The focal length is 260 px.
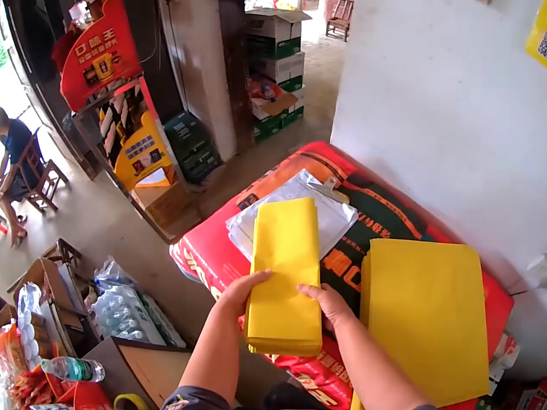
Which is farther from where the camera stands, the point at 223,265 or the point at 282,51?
the point at 282,51

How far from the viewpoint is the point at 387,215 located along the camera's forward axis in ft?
2.321

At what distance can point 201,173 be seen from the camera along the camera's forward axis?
179.1 centimetres

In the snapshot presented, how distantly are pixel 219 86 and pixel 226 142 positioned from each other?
41.3 cm

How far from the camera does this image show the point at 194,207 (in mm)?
1520

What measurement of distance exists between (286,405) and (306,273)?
25.79 inches

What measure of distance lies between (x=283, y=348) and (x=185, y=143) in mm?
1599

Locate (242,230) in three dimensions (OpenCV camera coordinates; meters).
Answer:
(-0.083, 0.067, 0.700)

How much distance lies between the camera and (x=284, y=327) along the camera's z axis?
17.79 inches

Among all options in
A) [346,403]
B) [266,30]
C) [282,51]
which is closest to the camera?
[346,403]

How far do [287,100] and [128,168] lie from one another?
109.9cm

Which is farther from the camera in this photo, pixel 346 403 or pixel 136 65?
pixel 136 65

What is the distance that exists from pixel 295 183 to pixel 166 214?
3.775 feet

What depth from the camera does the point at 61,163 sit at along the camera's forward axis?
68.29 inches

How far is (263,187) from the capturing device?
794mm

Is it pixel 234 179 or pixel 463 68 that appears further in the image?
pixel 234 179

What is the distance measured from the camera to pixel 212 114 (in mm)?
1533

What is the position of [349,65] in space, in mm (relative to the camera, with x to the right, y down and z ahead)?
(192, -372, 606)

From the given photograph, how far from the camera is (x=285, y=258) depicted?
0.563 metres

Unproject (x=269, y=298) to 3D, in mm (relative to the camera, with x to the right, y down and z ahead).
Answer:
(-10, 186, 501)

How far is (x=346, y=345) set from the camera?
1.423 feet

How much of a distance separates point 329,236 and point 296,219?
0.471 feet

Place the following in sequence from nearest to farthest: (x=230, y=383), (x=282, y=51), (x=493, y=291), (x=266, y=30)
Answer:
(x=230, y=383), (x=493, y=291), (x=266, y=30), (x=282, y=51)
